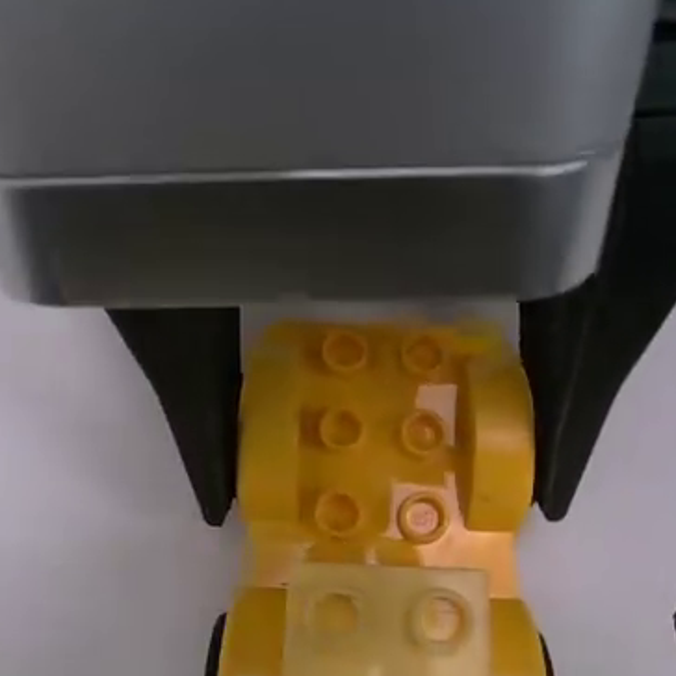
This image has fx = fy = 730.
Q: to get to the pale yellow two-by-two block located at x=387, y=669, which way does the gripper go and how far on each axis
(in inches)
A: Right by 0.4 inches / down by 0.9 inches / forward by 0.3 inches
